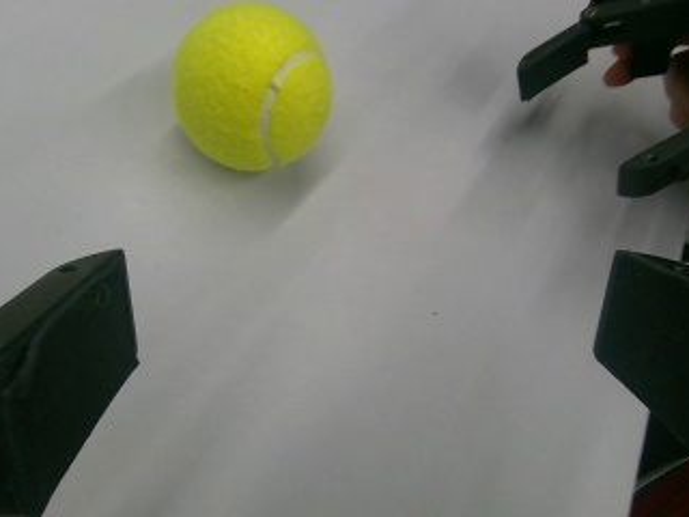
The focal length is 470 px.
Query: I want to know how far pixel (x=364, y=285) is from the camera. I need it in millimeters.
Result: 213 mm or so.
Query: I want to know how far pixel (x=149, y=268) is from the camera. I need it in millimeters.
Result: 185 mm or so.
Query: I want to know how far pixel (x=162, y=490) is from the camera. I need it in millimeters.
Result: 155 mm or so.
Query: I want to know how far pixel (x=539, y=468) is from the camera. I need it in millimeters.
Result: 204 mm or so.
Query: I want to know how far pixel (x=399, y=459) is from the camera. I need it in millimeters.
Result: 185 mm or so.
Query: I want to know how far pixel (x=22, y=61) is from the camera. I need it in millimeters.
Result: 205 mm or so.
